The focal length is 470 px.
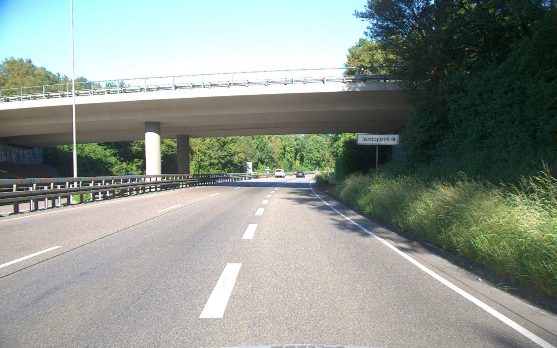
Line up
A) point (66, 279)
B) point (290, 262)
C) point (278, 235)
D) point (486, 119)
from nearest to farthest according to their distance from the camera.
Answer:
1. point (66, 279)
2. point (290, 262)
3. point (278, 235)
4. point (486, 119)

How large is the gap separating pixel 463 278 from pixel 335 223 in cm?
713

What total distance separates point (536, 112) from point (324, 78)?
18.1 meters

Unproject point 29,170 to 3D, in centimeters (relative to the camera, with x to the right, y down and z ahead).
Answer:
(-2904, -11, 5355)

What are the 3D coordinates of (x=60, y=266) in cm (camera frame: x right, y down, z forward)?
(-359, 146, 755)

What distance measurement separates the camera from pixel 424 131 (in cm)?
2362

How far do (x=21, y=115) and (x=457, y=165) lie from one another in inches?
1347

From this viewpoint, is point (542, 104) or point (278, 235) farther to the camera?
point (542, 104)

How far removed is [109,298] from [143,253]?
3.00 meters

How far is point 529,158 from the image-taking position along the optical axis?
44.9ft

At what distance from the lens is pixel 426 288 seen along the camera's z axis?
6.39 metres

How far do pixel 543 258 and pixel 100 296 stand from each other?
558 cm

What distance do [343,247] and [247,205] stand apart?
1170 cm

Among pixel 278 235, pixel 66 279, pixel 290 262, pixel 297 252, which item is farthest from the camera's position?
pixel 278 235

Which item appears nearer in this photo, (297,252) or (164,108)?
(297,252)

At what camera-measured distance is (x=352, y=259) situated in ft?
27.7

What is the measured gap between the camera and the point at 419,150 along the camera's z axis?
2317cm

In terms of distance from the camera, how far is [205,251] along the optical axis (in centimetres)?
915

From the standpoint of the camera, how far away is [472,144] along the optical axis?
18942 mm

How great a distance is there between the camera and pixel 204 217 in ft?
50.7

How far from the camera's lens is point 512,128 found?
15.5 metres

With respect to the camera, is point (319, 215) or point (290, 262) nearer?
point (290, 262)

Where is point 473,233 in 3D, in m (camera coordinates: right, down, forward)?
(3.29, 1.03, 8.08)
